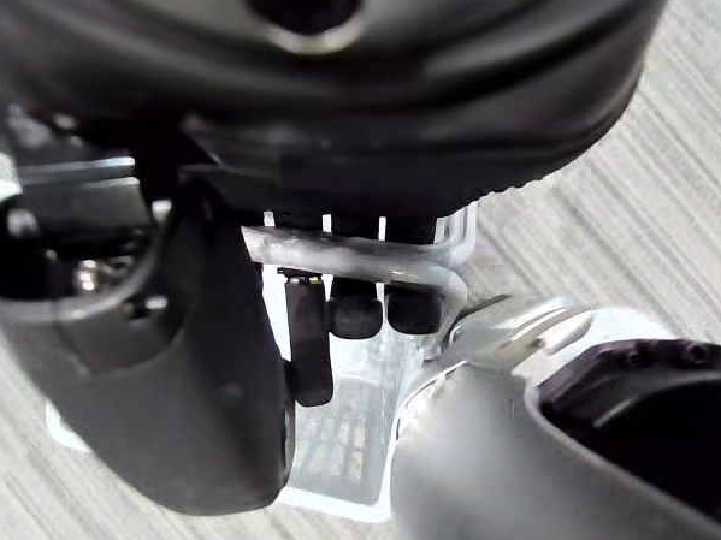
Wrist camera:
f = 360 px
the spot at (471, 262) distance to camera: 66.4cm
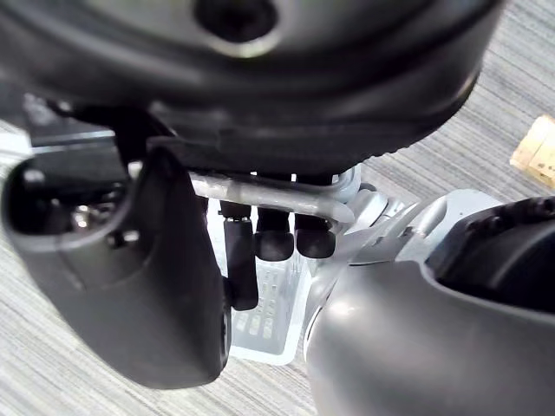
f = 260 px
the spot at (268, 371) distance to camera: 70.6cm
